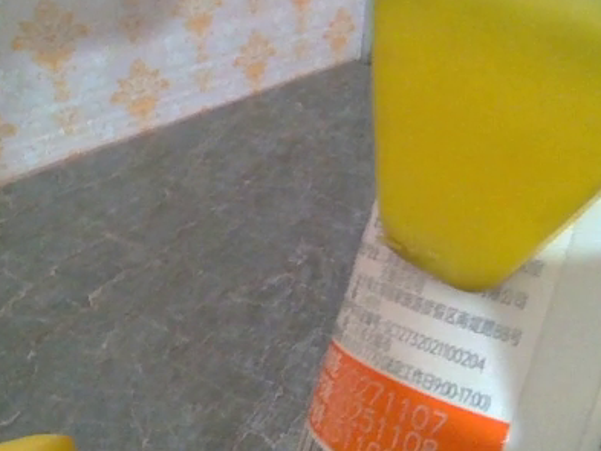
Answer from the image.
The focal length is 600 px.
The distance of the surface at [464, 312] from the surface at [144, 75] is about 20.3 inches.
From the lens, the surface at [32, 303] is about 14.7 inches away.
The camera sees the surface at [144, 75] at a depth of 21.4 inches.
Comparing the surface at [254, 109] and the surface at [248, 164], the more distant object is the surface at [254, 109].
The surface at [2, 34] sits 17.3 inches from the camera.
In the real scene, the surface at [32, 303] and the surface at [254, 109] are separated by 12.5 inches, point to point.
